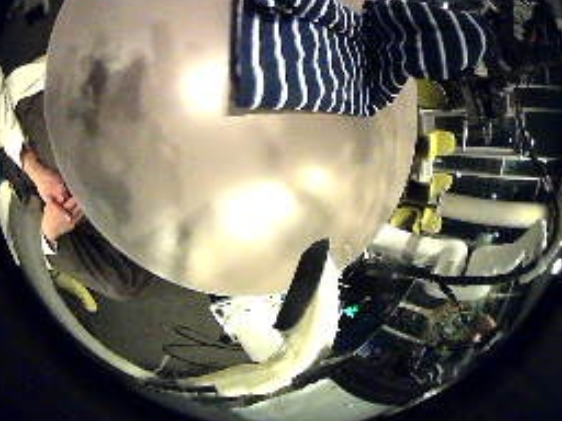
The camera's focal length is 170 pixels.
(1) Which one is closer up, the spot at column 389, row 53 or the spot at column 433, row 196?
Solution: The spot at column 389, row 53 is the nearer one.
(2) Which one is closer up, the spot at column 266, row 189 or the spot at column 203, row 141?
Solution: The spot at column 203, row 141 is the nearer one.
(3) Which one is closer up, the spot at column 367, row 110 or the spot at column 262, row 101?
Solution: The spot at column 262, row 101 is the nearer one.
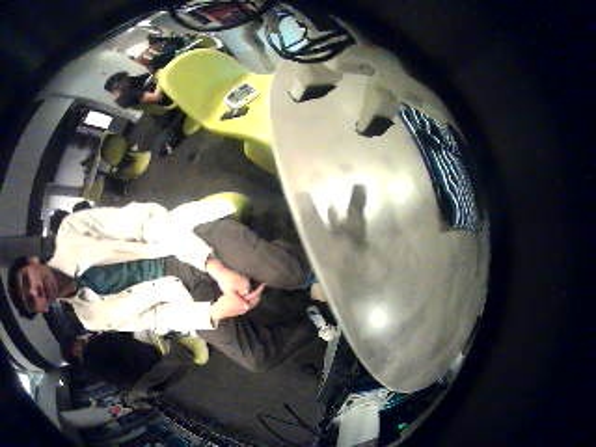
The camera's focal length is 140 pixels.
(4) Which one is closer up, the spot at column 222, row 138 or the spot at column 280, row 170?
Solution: The spot at column 280, row 170 is the nearer one.
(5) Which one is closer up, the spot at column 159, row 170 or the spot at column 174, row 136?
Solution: The spot at column 174, row 136 is the nearer one.
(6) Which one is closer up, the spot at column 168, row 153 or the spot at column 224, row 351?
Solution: The spot at column 224, row 351 is the nearer one.
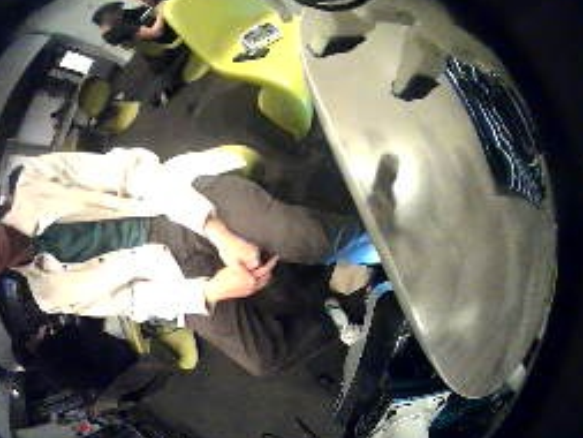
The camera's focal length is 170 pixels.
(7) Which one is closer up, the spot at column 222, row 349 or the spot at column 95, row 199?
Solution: The spot at column 95, row 199 is the nearer one.
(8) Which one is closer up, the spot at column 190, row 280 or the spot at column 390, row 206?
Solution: The spot at column 390, row 206 is the nearer one.
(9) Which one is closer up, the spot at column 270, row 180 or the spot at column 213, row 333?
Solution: The spot at column 213, row 333 is the nearer one.
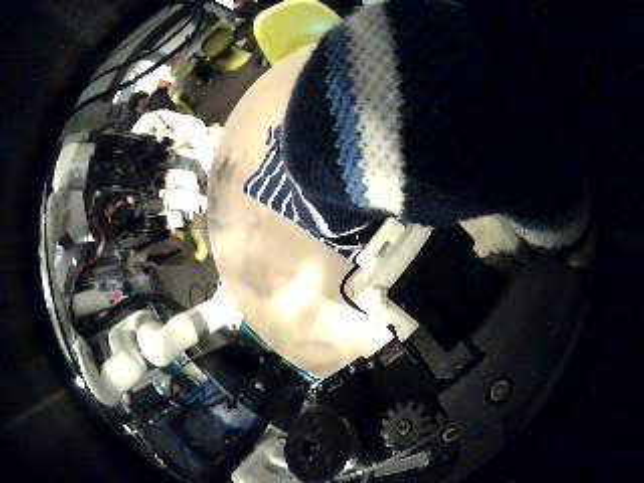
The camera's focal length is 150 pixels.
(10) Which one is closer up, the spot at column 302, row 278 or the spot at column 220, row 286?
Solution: The spot at column 302, row 278 is the nearer one.
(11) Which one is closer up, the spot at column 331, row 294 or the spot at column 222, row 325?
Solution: The spot at column 331, row 294 is the nearer one.
